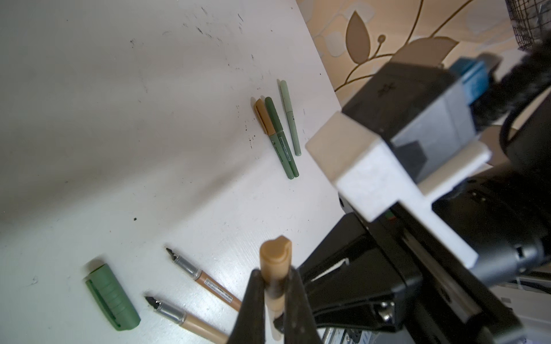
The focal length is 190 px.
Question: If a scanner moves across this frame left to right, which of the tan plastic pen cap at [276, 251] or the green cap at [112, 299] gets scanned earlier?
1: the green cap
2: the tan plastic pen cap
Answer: 1

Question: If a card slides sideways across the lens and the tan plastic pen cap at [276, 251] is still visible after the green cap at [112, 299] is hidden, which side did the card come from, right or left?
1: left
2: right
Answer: 1

